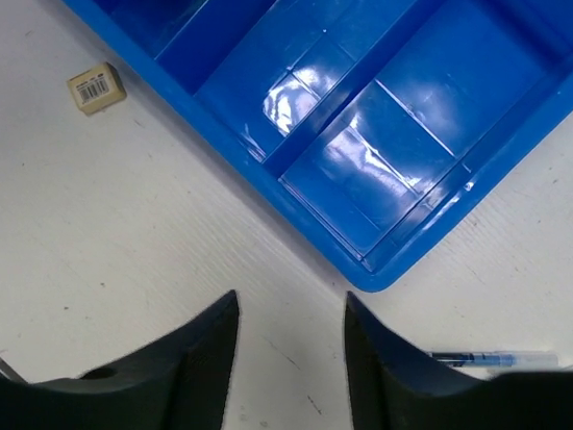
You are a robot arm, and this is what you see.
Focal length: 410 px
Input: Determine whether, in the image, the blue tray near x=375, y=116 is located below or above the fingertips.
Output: above
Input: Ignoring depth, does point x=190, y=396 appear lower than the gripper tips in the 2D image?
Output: yes
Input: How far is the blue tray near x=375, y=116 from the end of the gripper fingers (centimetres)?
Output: ~16.9 cm
